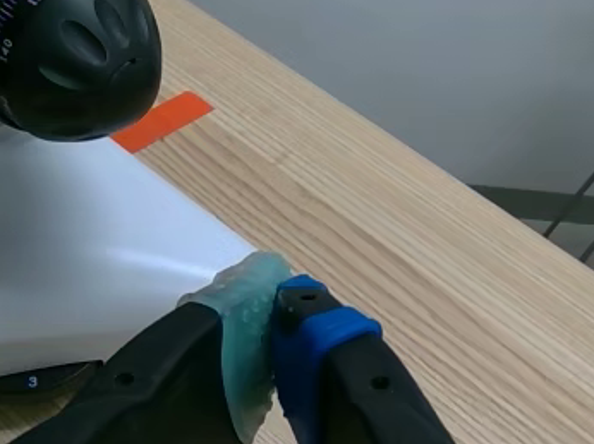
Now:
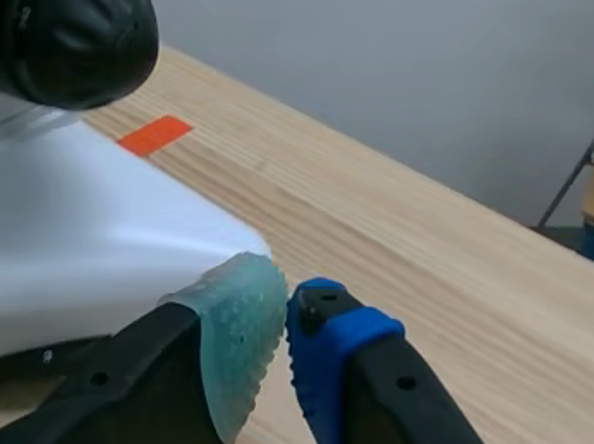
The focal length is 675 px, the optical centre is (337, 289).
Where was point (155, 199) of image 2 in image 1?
[156, 217]
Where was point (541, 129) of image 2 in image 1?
[591, 96]
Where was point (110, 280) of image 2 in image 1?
[101, 308]
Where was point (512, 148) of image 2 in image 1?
[558, 113]
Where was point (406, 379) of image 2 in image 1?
on the gripper
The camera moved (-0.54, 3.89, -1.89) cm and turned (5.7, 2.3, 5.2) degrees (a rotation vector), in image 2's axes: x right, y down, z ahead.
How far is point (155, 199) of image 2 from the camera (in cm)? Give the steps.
Same point in image 1: (156, 217)
Lens distortion: small
Corrected for the turn = (156, 217) rotated by (-5.7, -2.3, -5.2) degrees = (125, 302)
Parallax in y = 302 − 199 = 103 px
Pixels from centre = 302 − 289 = 13 px
Depth = (focal length × move down − pixels from centre × move ahead) ÷ parallax = (675 × 3.89 − 13 × (-1.89)) ÷ 103 = (2625.75 − (-24.57)) ÷ 103 = 2650.32 ÷ 103 = 25.7 cm
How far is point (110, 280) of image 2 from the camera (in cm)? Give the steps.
Same point in image 1: (101, 308)
Lens distortion: small
Corrected for the turn = (101, 308) rotated by (-5.7, -2.3, -5.2) degrees = (74, 400)
Parallax in y = 400 − 280 = 120 px
Pixels from centre = 400 − 289 = 111 px
Depth = (focal length × move down − pixels from centre × move ahead) ÷ parallax = (675 × 3.89 − 111 × (-1.89)) ÷ 120 = (2625.75 − (-209.79)) ÷ 120 = 2835.54 ÷ 120 = 23.6 cm
